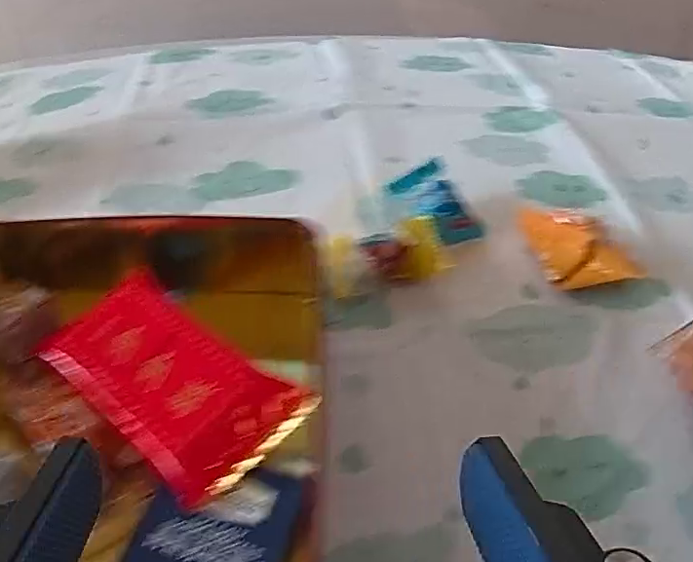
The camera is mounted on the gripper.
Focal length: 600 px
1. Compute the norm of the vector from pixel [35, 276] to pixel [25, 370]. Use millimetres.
71 mm
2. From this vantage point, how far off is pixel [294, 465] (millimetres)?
213 mm
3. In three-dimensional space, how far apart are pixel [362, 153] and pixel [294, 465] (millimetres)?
252 mm
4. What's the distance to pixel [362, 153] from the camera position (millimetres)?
410 mm
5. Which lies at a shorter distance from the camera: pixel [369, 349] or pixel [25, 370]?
Pixel [25, 370]
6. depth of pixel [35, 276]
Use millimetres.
284 mm
